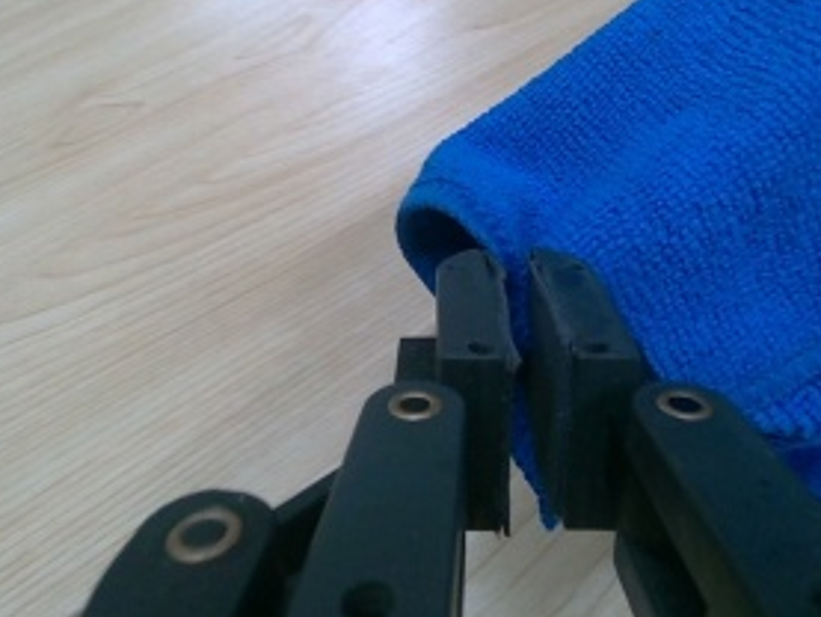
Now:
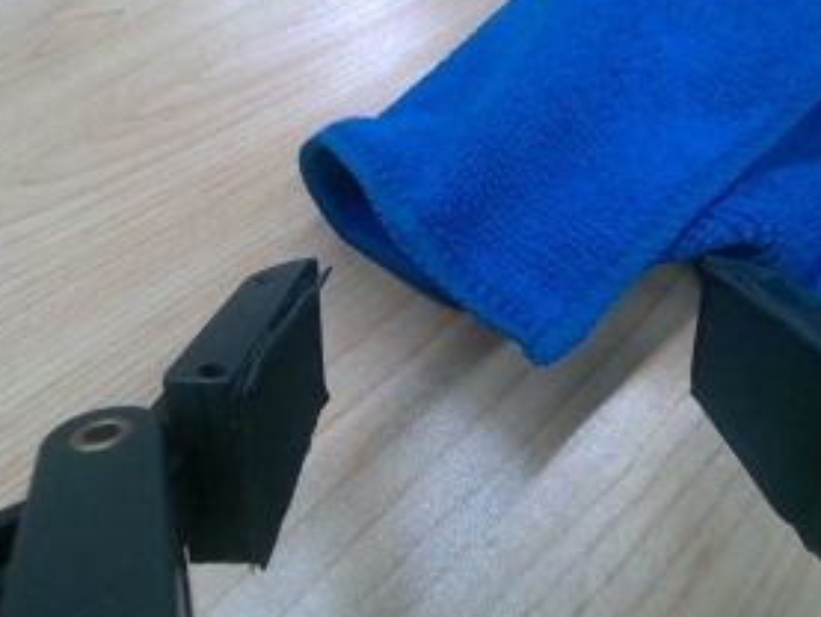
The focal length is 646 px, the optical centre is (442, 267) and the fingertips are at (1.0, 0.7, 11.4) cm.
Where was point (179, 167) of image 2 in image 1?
[185, 270]
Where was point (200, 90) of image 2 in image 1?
[209, 191]
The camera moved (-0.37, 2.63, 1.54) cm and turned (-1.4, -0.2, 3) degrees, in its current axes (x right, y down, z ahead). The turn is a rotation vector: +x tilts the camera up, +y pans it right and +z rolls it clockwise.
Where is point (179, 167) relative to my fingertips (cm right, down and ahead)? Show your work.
In image 1: (185, 270)
Lens distortion: small
Without the rotation = (185, 270) rotated by (1.4, 0.2, -3) degrees = (188, 268)
Disparity in y = 268 − 167 = 101 px
Pixels from centre = 268 − 267 = 1 px
Depth = (focal length × move down − pixels from centre × move ahead) ÷ disparity = (646 × 2.63 − 1 × 1.54) ÷ 101 = (1698.98 − 1.54) ÷ 101 = 1697.44 ÷ 101 = 16.8 cm
Right of the camera = (x − centre x) × depth ÷ focal length = (179 − 442) × 16.8 ÷ 646 = -6.8 cm
Down from the camera = (y − centre y) × depth ÷ focal length = (167 − 267) × 16.8 ÷ 646 = -2.6 cm
Offset = (right, down, depth) − fingertips = (-6.8, -2.6, 16.8) − (1.0, 0.7, 11.4) = (-7.8, -3.3, 5.4) cm
If I closed now, would that point be between the fingertips? no
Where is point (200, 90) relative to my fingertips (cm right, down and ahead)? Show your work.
In image 1: (209, 191)
Lens distortion: small
Without the rotation = (209, 191) rotated by (1.4, 0.2, -3) degrees = (207, 187)
Disparity in y = 187 − 90 = 97 px
Pixels from centre = 187 − 267 = -80 px
Depth = (focal length × move down − pixels from centre × move ahead) ÷ disparity = (646 × 2.63 − (-80) × 1.54) ÷ 97 = (1698.98 − (-123.2)) ÷ 97 = 1822.18 ÷ 97 = 18.8 cm
Right of the camera = (x − centre x) × depth ÷ focal length = (200 − 442) × 18.8 ÷ 646 = -7.0 cm
Down from the camera = (y − centre y) × depth ÷ focal length = (90 − 267) × 18.8 ÷ 646 = -5.2 cm
Offset = (right, down, depth) − fingertips = (-7.0, -5.2, 18.8) − (1.0, 0.7, 11.4) = (-8.0, -5.9, 7.4) cm
If I closed now, would that point be between the fingertips? no
